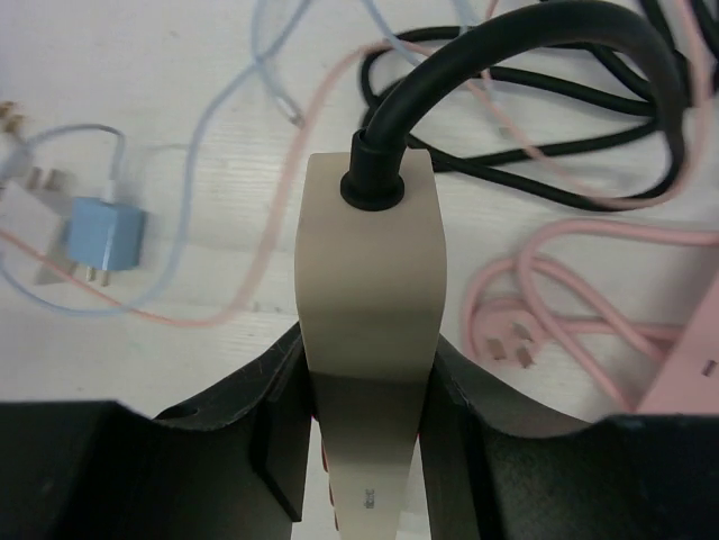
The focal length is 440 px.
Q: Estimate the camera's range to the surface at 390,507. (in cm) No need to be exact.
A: Around 17 centimetres.
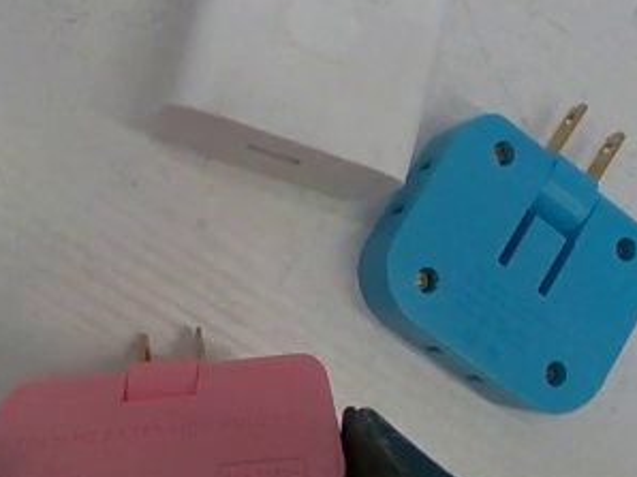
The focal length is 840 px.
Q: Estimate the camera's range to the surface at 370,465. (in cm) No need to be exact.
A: Around 12 centimetres.
